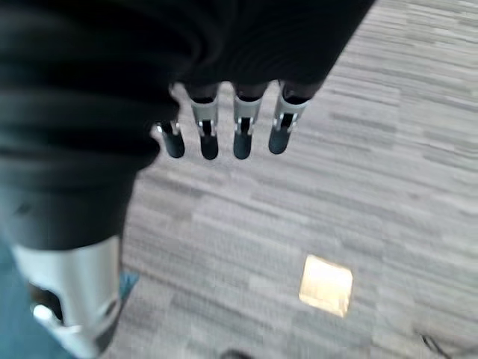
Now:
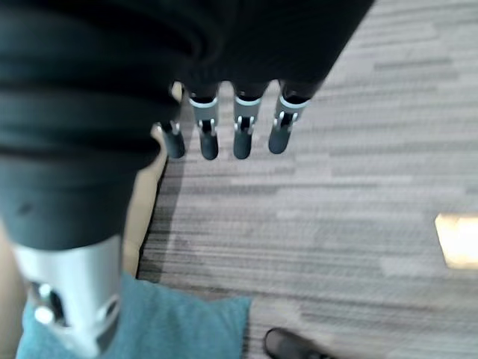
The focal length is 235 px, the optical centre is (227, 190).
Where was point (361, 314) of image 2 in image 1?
[216, 314]
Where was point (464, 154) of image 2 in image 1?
[360, 214]
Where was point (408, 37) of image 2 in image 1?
[373, 96]
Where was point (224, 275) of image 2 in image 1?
[127, 252]
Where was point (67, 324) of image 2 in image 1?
on the gripper
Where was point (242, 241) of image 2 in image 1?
[154, 229]
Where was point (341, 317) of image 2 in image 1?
[200, 312]
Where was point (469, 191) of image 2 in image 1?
[346, 245]
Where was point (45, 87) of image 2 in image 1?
on the gripper
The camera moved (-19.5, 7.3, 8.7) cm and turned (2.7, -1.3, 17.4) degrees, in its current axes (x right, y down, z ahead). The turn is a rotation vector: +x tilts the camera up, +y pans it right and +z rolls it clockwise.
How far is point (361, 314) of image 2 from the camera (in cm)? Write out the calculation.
Match in image 1: (216, 314)
Lens distortion: small
With the camera's turn undone = (216, 314) rotated by (-2.7, 1.3, -17.4) degrees = (261, 325)
Disparity in x = 261 - 361 = -100 px
Pixels from centre = 261 - 227 = 34 px
Depth = (focal length · move right - pixels from centre · move ahead) / disparity = (235 · (-19.5) - 34 · 8.7) / (-100) = (-4582.5 - 295.8) / (-100) = -4878.3 / (-100) = 48.8 cm
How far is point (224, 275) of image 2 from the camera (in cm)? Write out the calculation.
Match in image 1: (127, 252)
Lens distortion: small
With the camera's turn undone = (127, 252) rotated by (-2.7, 1.3, -17.4) degrees = (156, 290)
Disparity in x = 156 - 224 = -68 px
Pixels from centre = 156 - 227 = -71 px
Depth = (focal length · move right - pixels from centre · move ahead) / disparity = (235 · (-19.5) - (-71) · 8.7) / (-68) = (-4582.5 - (-617.7)) / (-68) = -3964.8 / (-68) = 58.3 cm
